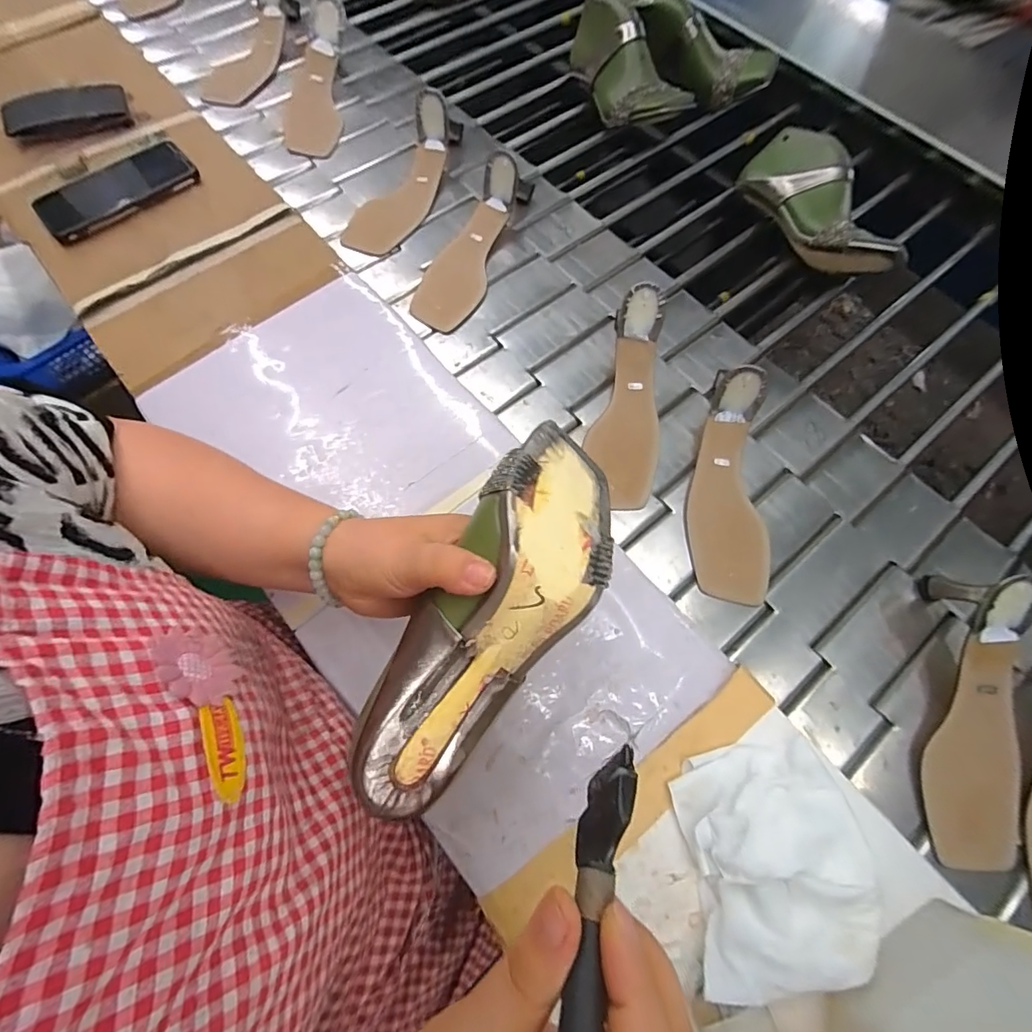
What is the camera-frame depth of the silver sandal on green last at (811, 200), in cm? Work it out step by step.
Opposite edges: (768, 142), (887, 271)
Physical span across the line of sight: about 21.1 cm
Span in pixels = sqrt((887 - 768)^2 + (271 - 142)^2) = 176 px
Focal length: about 490 px
Distance from the camera = focal length * physical span / span in pixels = 490 * 21.1 / 176 = 58.7 cm
